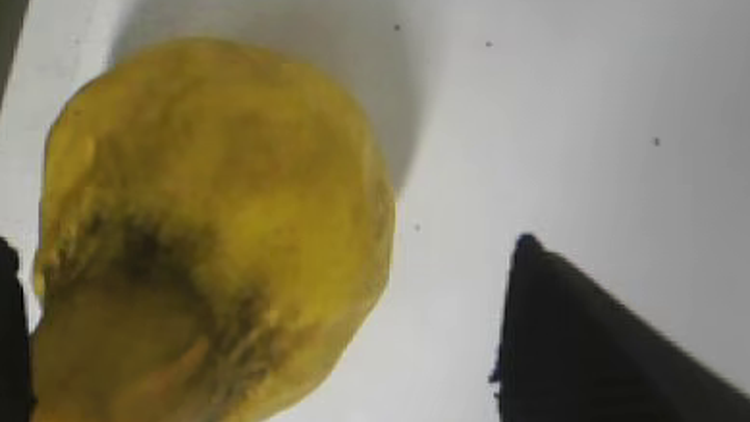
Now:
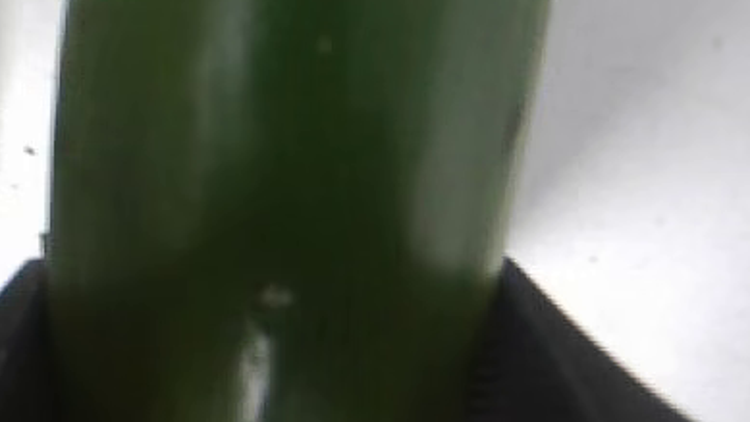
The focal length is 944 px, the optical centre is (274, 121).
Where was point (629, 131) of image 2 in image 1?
out of view
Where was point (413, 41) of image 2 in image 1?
out of view
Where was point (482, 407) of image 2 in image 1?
on the gripper
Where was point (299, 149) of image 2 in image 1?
out of view
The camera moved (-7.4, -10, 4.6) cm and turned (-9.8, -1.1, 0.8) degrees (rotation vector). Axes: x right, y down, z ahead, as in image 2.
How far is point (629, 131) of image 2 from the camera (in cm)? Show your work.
Match in image 1: out of view, so can't triangulate
Depth ≈ 13.4 cm
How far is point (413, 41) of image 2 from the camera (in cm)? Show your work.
Match in image 1: out of view, so can't triangulate
Depth ≈ 8.2 cm
